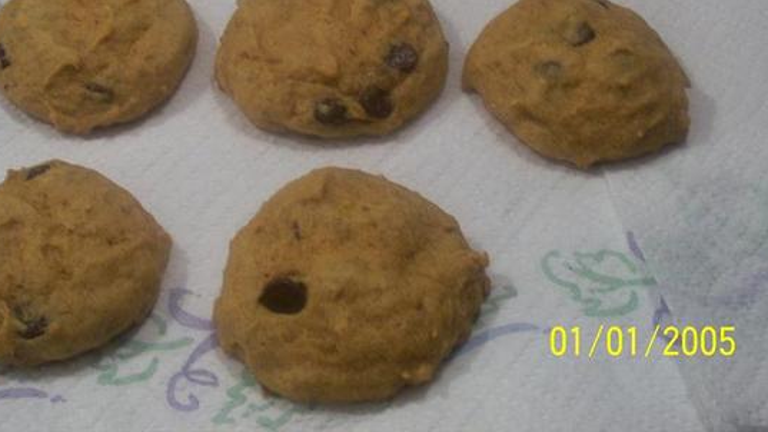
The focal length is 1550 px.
Q1. Depth of the round cookie at (348, 288) from the viewer? Report lengths in cm. Reply in plain English.
A1. 39.5 cm or so.

Q2. distance camera the spot at pixel (604, 139)
Report lengths in cm. Reply in plain English.
A2. I'd say 43.6 cm.

Q3. What's the camera's distance to the spot at pixel (143, 298)? Report lengths in cm. Reply in plain English.
A3. The depth is 41.0 cm.

